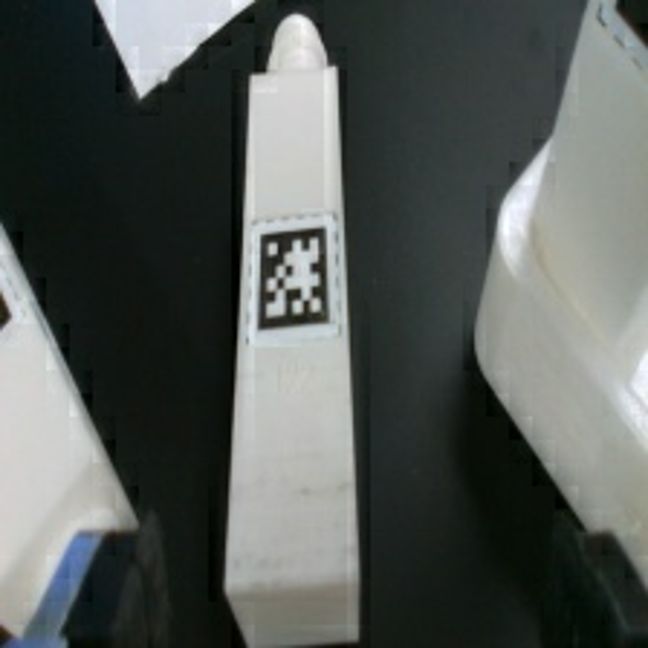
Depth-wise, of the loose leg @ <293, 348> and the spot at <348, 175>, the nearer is the loose leg @ <293, 348>.
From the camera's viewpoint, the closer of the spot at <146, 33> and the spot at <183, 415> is the spot at <183, 415>.
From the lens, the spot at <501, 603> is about 0.126 metres away.
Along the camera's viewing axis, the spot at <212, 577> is 0.133 metres out.
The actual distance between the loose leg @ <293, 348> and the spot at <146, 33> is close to 0.149 metres.
